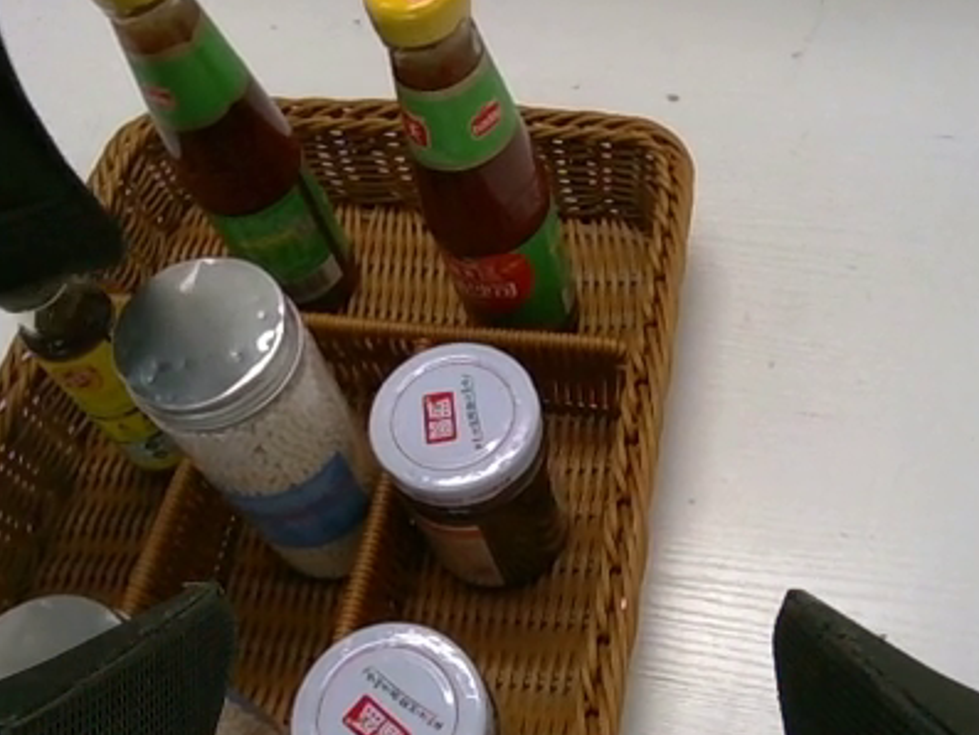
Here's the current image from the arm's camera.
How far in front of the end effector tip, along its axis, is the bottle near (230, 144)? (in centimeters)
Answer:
27.0 centimeters or so.
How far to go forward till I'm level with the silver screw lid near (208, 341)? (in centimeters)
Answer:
It's 14.4 centimeters.
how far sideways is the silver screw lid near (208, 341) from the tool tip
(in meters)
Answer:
Should be 0.097 meters to the left.
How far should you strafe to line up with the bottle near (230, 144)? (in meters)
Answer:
My estimate is 0.119 meters to the left.
